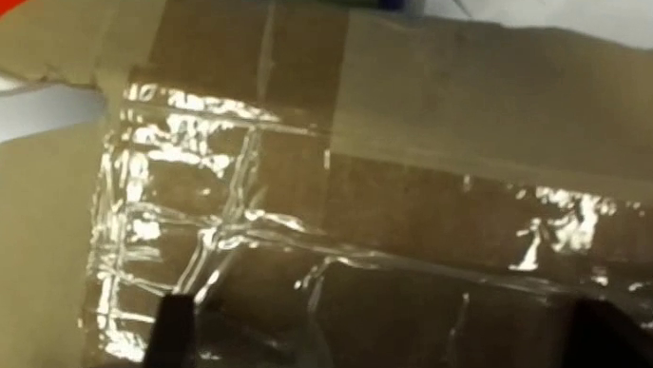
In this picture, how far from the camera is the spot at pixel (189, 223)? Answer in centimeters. 15.7 cm
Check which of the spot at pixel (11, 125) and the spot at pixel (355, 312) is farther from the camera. the spot at pixel (11, 125)
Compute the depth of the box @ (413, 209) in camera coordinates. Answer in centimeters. 15.6 cm
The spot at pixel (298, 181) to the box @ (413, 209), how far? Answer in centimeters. 2.6 cm
